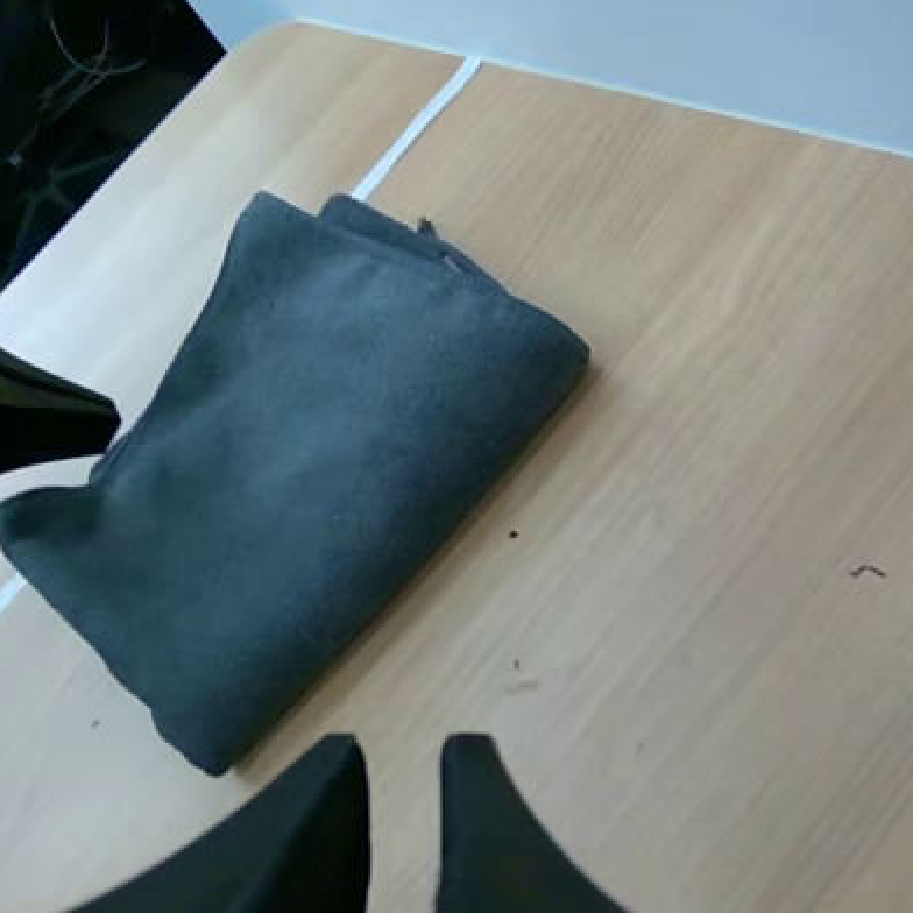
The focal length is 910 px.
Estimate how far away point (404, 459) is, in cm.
32.0
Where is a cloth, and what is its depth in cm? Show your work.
Pixel: (357, 380)
Opposite edges: (105, 658), (453, 247)
Size in the image = sqrt((453 - 105)^2 + (658 - 247)^2) = 539 px
Physical size: about 22.0 cm
Depth = focal length * physical size / size in the image = 910 * 22.0 / 539 = 37.1 cm
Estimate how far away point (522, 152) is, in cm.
42.0
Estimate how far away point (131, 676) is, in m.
0.327
